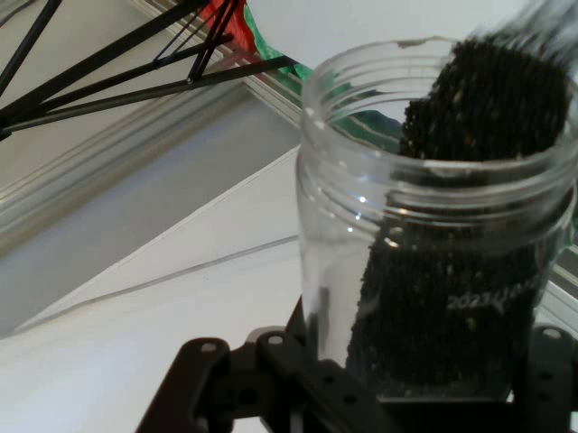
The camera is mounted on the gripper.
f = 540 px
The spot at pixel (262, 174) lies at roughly 947 millimeters from the camera.
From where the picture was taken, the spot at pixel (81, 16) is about 1831 millimeters away.
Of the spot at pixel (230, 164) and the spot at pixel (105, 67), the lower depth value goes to the spot at pixel (230, 164).
